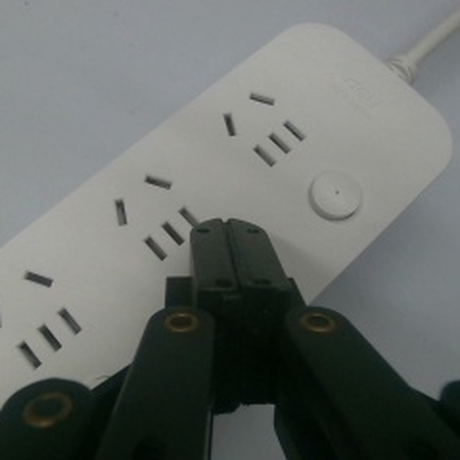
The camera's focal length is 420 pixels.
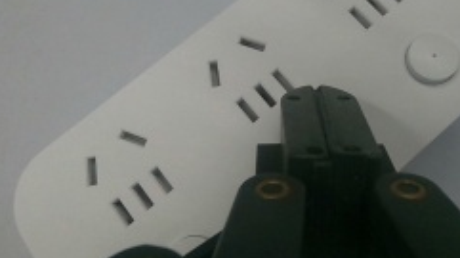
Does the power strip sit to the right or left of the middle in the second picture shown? Right.
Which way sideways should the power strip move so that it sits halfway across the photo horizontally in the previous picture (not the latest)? Right.
